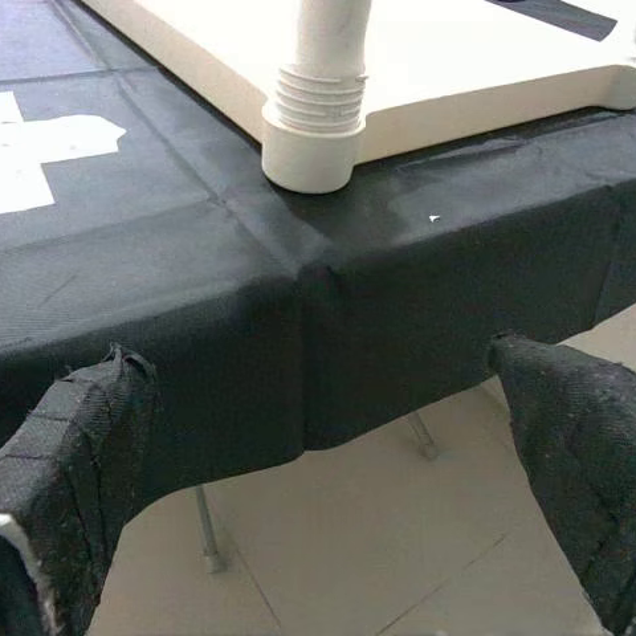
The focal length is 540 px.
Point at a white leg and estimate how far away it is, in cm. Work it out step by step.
Position in the image: (314, 125)
Opposite edges: (275, 93), (361, 98)
Size in pixels = √((361 − 275)² + (98 − 93)²) = 86 px
Real size ≈ 4.7 cm
Depth = focal length × real size / size in pixels = 540 × 4.7 / 86 = 29.5 cm
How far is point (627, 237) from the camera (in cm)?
38.2
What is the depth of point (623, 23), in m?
0.447
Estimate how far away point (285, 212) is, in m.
0.293
